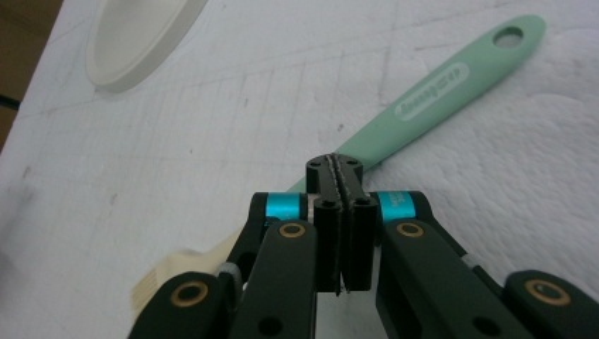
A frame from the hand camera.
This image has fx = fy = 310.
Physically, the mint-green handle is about 66 millimetres in length.
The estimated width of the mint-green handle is 14 millimetres.
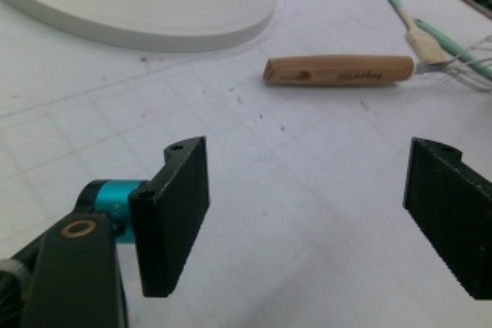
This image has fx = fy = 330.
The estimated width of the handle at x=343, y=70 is 19 millimetres.
